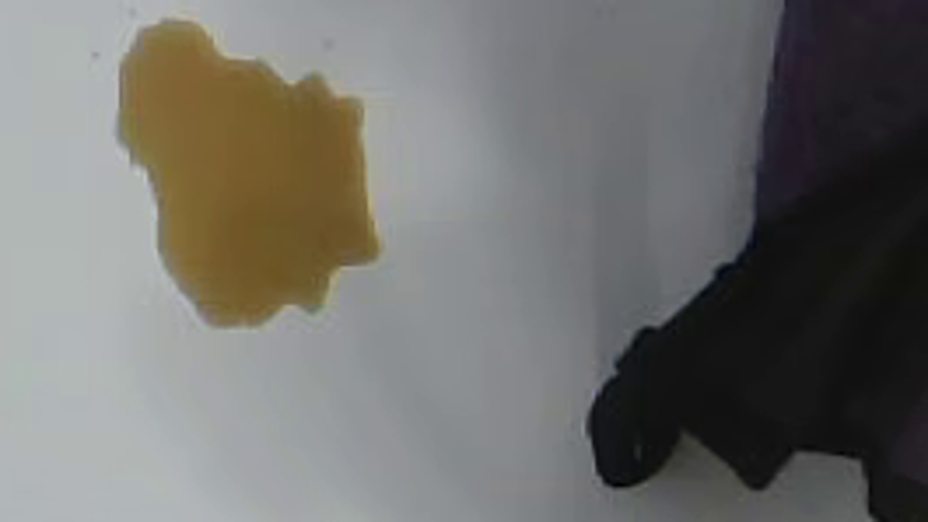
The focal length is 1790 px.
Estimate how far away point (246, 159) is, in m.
0.362
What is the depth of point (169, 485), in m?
0.380
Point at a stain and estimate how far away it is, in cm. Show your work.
Pixel: (253, 159)
Edges: (233, 59), (266, 320)
Apparent size = √((266 - 233)² + (320 - 59)²) = 263 px
True size ≈ 5.3 cm
Distance from the camera = focal length · true size / apparent size = 1790 · 5.3 / 263 = 36.1 cm
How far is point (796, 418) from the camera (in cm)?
26.6
